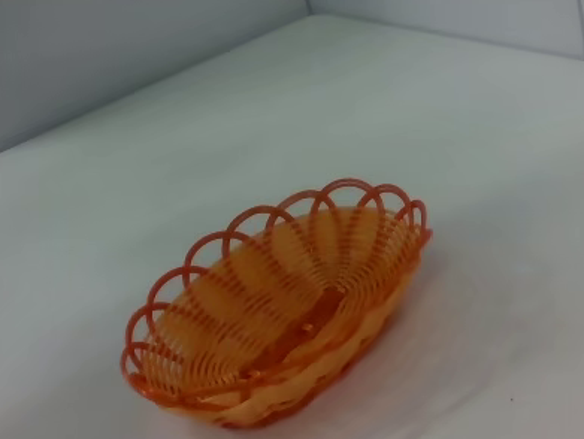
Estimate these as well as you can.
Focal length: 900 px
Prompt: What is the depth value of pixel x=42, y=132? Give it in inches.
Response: Approx. 37.5 in.

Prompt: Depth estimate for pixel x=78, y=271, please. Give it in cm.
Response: Approx. 63.6 cm.

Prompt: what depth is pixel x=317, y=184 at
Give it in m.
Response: Approx. 0.647 m.

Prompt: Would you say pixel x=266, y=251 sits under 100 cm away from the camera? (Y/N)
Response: Y.

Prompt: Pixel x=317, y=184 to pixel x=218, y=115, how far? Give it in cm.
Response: Approx. 22.2 cm.

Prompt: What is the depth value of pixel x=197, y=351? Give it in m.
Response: Approx. 0.477 m.

